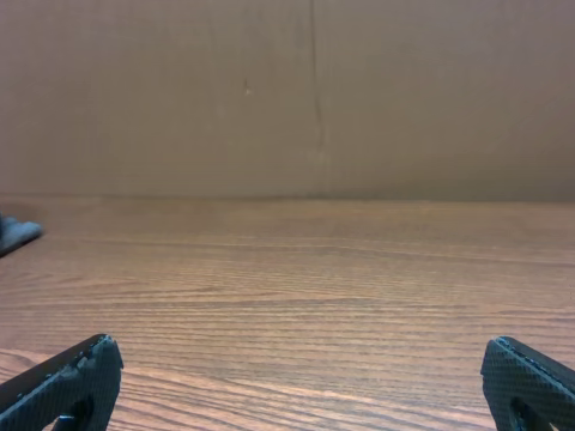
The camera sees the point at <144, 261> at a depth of 0.516m.
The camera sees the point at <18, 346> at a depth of 0.389m.
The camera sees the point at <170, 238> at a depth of 0.567m.
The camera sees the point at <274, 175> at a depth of 0.643m.
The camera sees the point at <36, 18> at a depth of 0.576m.
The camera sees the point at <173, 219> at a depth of 0.627m.
